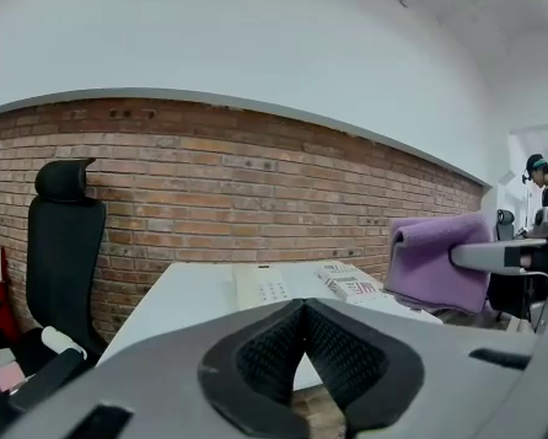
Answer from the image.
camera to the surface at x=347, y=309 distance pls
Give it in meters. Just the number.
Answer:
0.091
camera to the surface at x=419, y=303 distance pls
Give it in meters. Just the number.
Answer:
0.177
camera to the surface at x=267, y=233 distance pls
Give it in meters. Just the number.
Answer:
0.856
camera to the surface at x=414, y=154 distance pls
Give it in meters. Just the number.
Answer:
0.953
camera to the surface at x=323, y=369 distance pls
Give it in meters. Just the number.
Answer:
0.085
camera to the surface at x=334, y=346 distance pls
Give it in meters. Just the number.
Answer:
0.077
